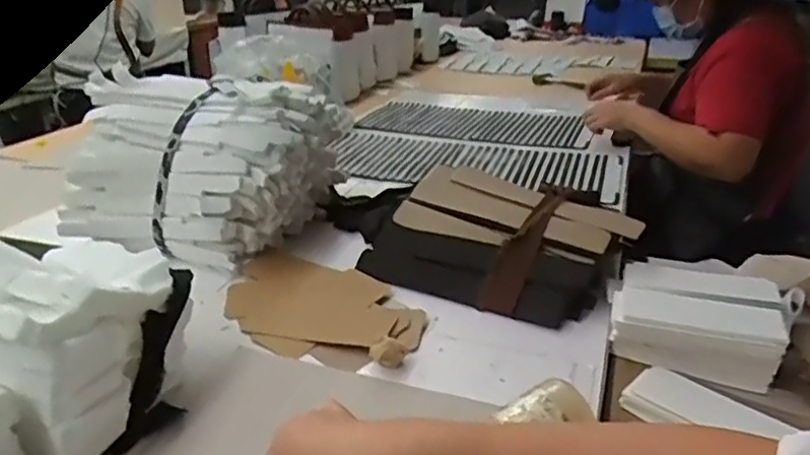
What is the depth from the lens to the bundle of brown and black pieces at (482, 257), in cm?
78.1
